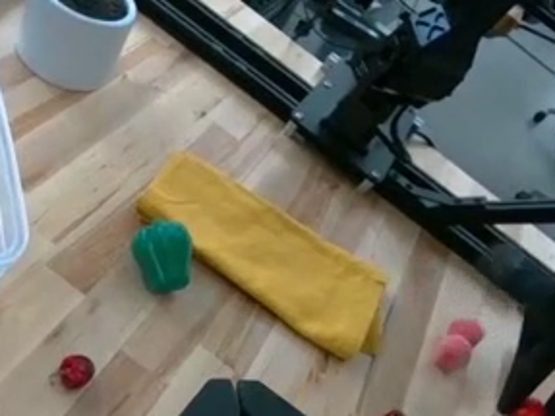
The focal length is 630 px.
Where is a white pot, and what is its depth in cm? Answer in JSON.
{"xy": [70, 45], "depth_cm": 55.0}
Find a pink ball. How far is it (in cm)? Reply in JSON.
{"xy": [451, 356], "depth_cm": 58.7}
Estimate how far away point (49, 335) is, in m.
0.432
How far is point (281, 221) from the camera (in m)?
0.600
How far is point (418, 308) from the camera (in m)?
0.629
